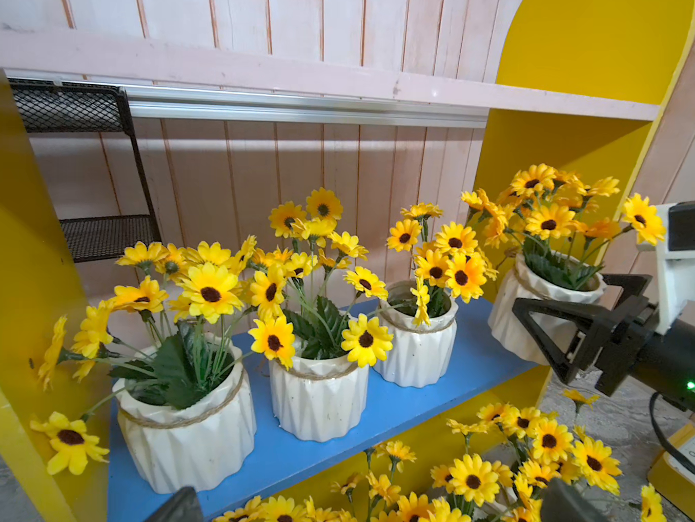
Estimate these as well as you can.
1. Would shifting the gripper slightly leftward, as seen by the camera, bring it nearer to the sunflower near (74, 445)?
yes
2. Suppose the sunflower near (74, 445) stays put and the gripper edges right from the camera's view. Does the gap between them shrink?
no
